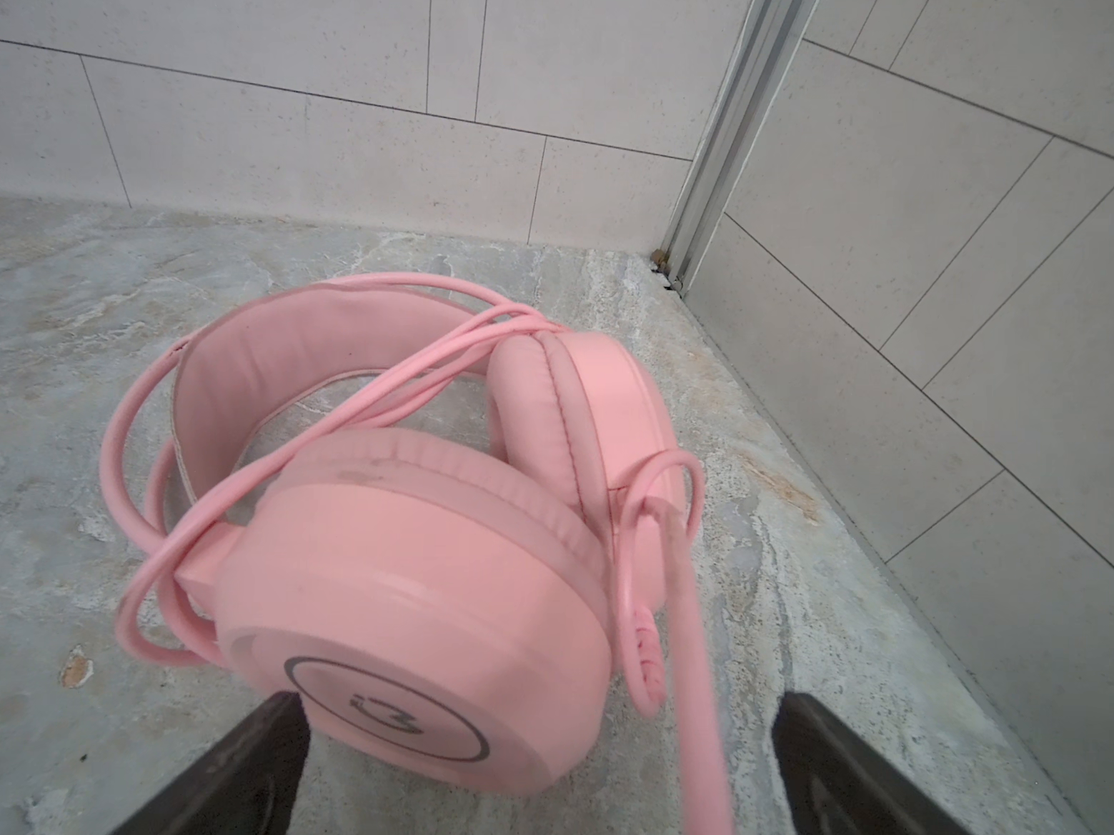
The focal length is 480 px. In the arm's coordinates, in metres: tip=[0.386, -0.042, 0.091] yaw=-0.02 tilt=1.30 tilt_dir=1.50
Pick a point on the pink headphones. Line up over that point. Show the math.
Pink headphones: at (431, 541)
Going straight down, the gripper lands at: (529, 722)
Gap right in the picture: about -0.023 m
Gap up in the picture: about 0.023 m
Picture right, in the arm's axes = (cos(yaw), sin(yaw)) = (cos(-0.02), sin(-0.02)) = (1.000, -0.020)
Picture up, in the arm's axes = (-sin(yaw), cos(yaw)) = (0.020, 1.000)
Move = gap right * picture right + gap up * picture up = -0.023 * (1.000, -0.020) + 0.023 * (0.020, 1.000) = (-0.023, 0.023) m
Goal = tip + move = (0.386, -0.042) + (-0.023, 0.023) = (0.363, -0.019) m
Distance to move = sqrt((-0.023)^2 + 0.023^2) = 0.033 m
Lined up before moving (within 0.02 m)? 0.033 >= 0.02, so no
